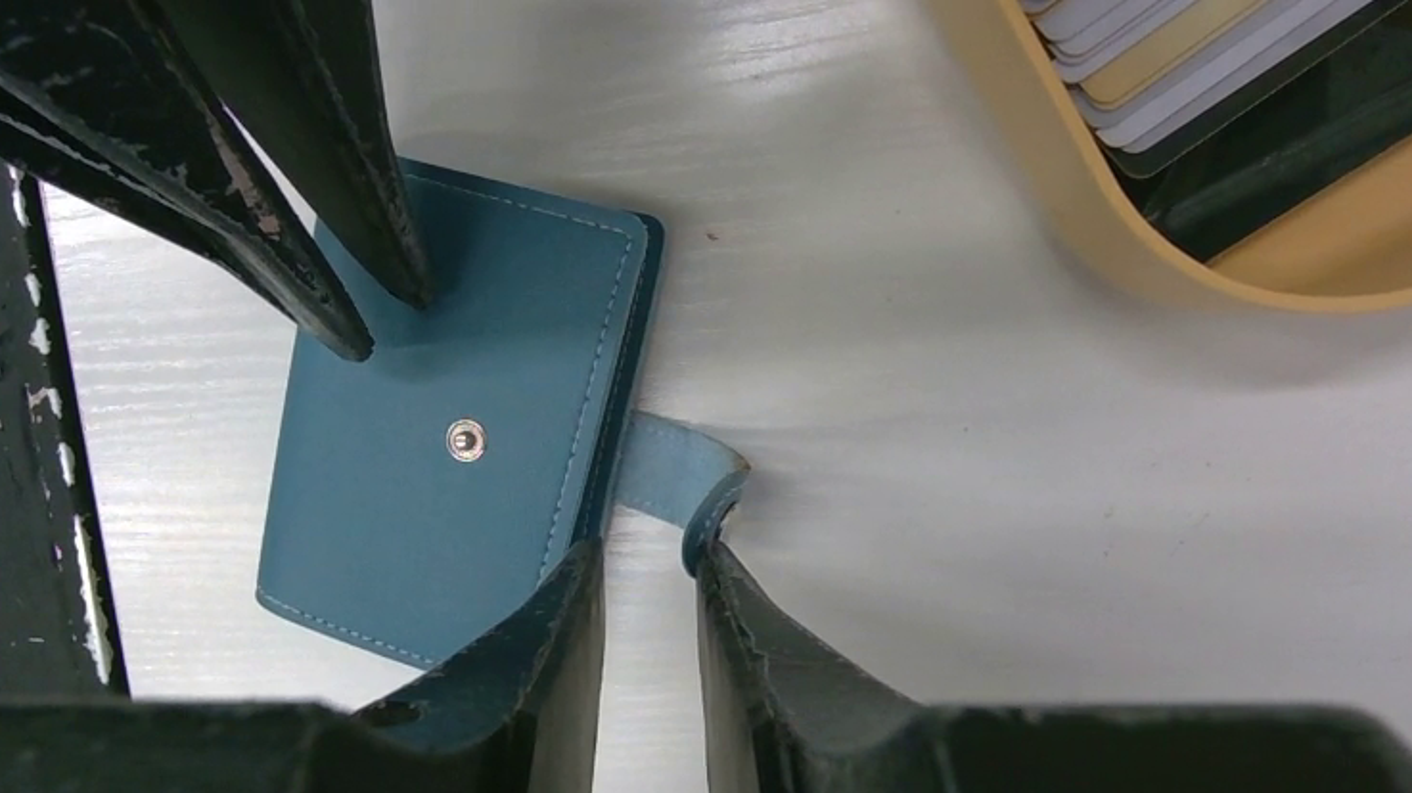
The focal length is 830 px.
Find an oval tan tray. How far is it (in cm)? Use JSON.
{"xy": [1368, 249], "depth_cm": 14.4}
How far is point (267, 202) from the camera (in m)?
0.121
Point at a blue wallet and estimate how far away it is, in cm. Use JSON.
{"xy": [449, 445], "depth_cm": 17.3}
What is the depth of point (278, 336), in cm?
20.2
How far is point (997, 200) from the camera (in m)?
0.164
